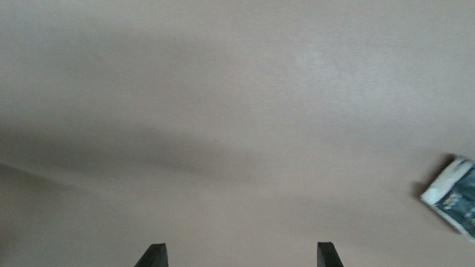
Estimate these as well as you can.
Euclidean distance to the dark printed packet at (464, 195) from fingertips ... 222 millimeters
